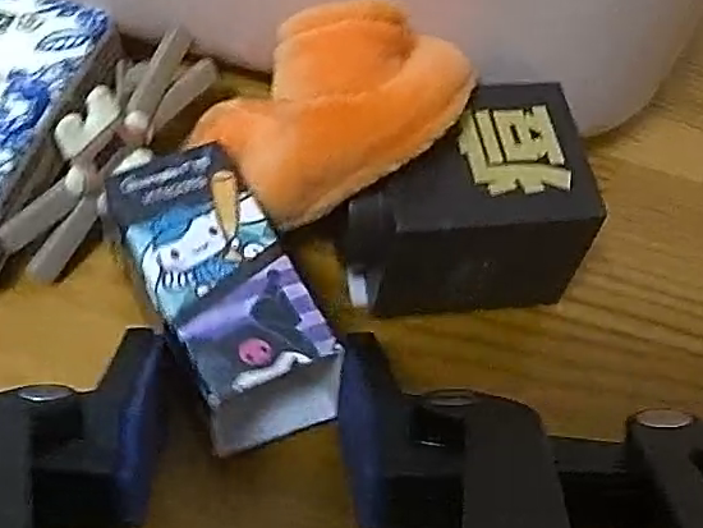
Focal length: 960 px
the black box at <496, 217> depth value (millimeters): 158
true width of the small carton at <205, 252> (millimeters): 21
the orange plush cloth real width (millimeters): 38
